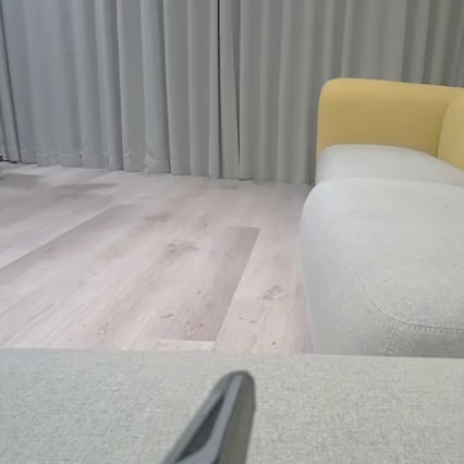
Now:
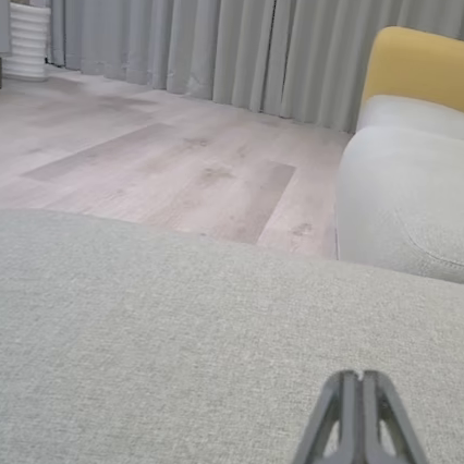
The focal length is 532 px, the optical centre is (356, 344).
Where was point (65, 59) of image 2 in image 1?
[20, 154]
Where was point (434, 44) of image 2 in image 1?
[378, 89]
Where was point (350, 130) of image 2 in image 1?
[310, 182]
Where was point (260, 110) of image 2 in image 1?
[220, 175]
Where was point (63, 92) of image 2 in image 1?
[20, 187]
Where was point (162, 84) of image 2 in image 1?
[120, 165]
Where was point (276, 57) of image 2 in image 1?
[227, 122]
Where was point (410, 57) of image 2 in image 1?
[357, 105]
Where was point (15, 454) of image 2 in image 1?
out of view
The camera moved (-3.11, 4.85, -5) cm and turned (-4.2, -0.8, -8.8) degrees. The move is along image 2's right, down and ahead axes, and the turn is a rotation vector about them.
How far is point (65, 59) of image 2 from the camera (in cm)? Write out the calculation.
Same point in image 1: (20, 154)
Lens distortion: too large to triangulate
Depth ≈ 342.4 cm
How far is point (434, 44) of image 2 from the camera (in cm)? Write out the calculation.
Same point in image 1: (378, 89)
Lens distortion: small
Without the rotation = (378, 89) rotated by (4.2, 0.8, 8.8) degrees = (430, 46)
Disparity in x = 430 - 434 = -4 px, too small to triangulate
Depth ≈ 265.0 cm
